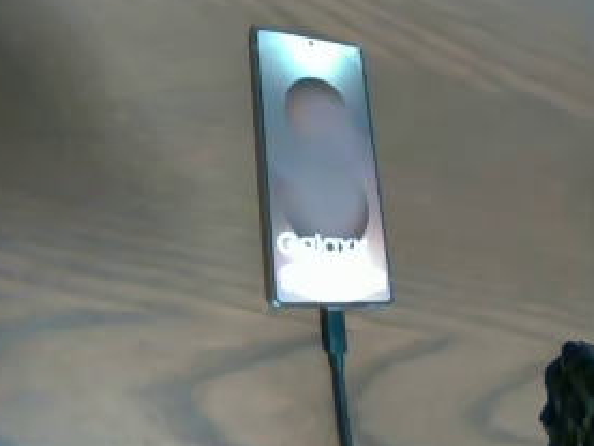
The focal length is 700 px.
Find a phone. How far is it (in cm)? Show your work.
Pixel: (312, 106)
Endpoints: (309, 37), (330, 304)
Size in pixels = √((330 − 309)² + (304 − 37)²) = 268 px
Physical size ≈ 15.9 cm
Depth = focal length × physical size ÷ size in pixels = 700 × 15.9 ÷ 268 = 41.5 cm
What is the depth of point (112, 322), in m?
0.320
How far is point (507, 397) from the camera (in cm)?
42.0
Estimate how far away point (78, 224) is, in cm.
32.6
